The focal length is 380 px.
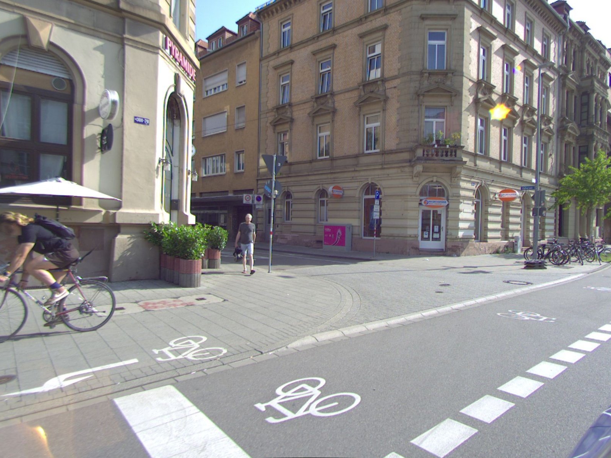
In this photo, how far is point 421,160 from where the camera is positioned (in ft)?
59.7

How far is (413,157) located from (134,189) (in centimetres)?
1404

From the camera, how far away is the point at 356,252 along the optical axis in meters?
20.0

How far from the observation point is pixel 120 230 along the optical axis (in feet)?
30.2

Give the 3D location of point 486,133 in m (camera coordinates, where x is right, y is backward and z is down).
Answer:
(10.15, -21.02, -5.14)

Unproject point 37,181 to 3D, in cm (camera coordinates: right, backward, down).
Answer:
(-568, -809, -97)

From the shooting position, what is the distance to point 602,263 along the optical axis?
697 inches

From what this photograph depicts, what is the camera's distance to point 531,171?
24.5m

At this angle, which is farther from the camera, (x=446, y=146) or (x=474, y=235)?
(x=474, y=235)

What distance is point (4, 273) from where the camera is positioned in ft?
14.9

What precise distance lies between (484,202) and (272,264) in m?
13.4

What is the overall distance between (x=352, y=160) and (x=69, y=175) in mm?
15493

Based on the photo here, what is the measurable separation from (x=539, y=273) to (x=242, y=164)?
21.2 metres

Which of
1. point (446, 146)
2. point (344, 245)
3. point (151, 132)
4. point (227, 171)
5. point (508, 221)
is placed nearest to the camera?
point (151, 132)

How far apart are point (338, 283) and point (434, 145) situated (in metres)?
11.0

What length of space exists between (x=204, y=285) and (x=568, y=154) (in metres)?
31.3

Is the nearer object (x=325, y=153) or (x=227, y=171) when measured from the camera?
(x=325, y=153)

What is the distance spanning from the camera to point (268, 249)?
22.8 metres

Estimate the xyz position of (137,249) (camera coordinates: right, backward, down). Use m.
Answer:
(-4.07, -9.26, 0.48)

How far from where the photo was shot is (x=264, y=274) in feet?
37.6

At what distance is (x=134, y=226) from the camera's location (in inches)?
368

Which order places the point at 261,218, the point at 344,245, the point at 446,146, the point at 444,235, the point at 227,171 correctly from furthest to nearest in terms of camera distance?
the point at 227,171
the point at 261,218
the point at 344,245
the point at 444,235
the point at 446,146

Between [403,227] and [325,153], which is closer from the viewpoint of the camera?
[403,227]
